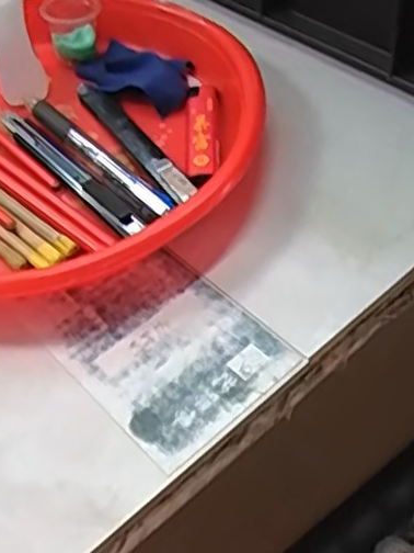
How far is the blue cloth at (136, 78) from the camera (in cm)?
45.5
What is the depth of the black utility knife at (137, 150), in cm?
41.2
